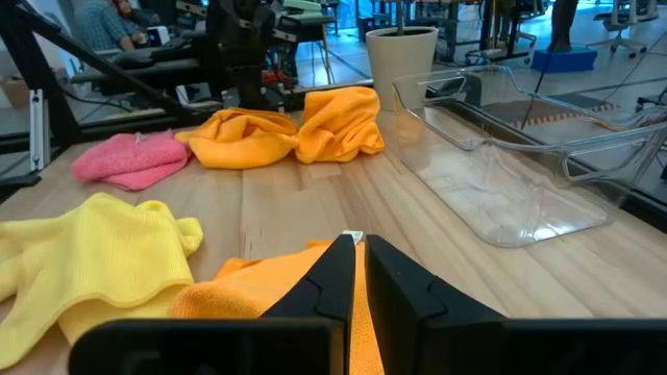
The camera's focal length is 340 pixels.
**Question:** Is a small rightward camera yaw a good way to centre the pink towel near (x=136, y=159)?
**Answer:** no

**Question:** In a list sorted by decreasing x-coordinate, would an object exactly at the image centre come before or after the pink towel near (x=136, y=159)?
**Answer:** before

